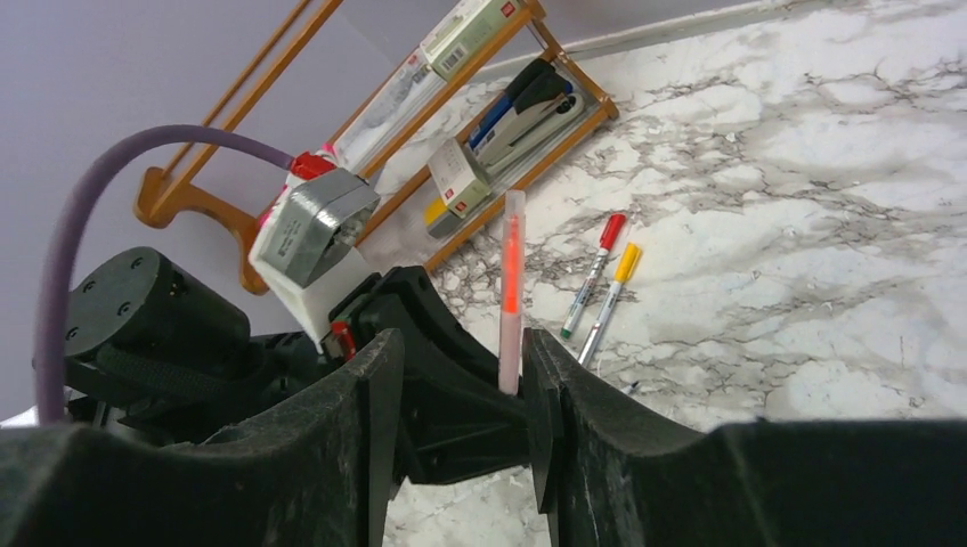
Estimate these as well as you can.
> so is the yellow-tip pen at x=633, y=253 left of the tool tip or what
no
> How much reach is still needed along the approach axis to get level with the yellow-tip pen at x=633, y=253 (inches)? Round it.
Along where the gripper points, the separation between its tips and the yellow-tip pen at x=633, y=253 is 10 inches.
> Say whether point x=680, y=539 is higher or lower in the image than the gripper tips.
In the image, point x=680, y=539 appears lower than the gripper tips.
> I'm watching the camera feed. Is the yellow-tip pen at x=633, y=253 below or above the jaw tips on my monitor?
In the photo, the yellow-tip pen at x=633, y=253 is above the jaw tips.
